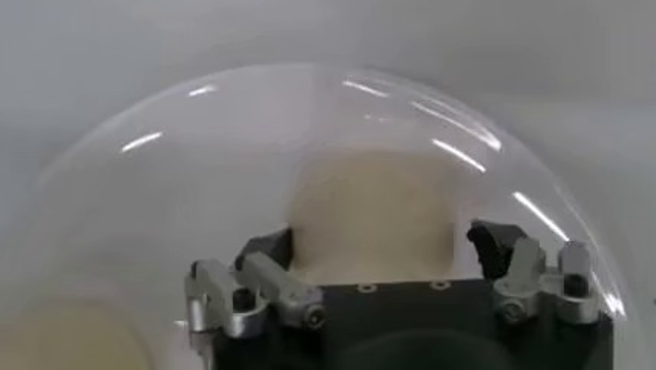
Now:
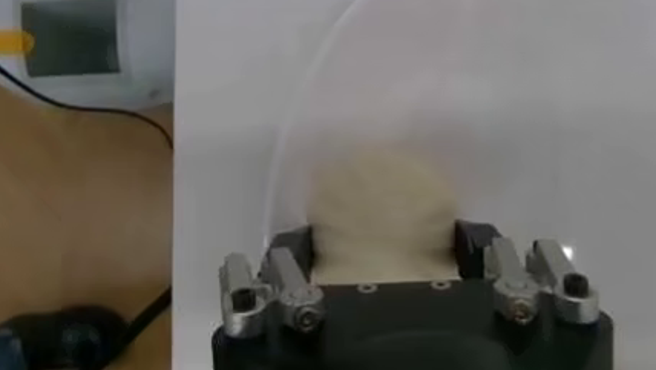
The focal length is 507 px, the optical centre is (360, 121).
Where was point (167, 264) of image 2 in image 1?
hidden
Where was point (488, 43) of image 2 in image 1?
[218, 191]
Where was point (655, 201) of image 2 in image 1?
hidden
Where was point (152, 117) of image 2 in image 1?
hidden
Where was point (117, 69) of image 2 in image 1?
out of view
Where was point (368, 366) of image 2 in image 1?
on the gripper
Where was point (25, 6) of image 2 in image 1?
out of view
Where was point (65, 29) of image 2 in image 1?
out of view
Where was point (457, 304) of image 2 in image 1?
on the gripper
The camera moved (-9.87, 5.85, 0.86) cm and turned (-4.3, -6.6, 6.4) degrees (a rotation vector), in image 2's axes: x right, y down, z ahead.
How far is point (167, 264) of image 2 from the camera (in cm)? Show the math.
Same point in image 1: hidden, so can't triangulate
Depth: about 98.9 cm
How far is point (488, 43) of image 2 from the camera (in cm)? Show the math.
Same point in image 1: (218, 191)
Lens distortion: small
Corrected for the turn = (218, 191) rotated by (4.3, 6.6, -6.4) degrees = (286, 163)
Disparity in x = 286 - 488 = -202 px
Pixels from centre = 286 - 360 = -74 px
Depth = (focal length * move right - pixels from centre * move ahead) / disparity = (507 * (-9.87) - (-74) * 0.86) / (-202) = (-5004.09 - (-63.64)) / (-202) = -4940.45 / (-202) = 24.5 cm
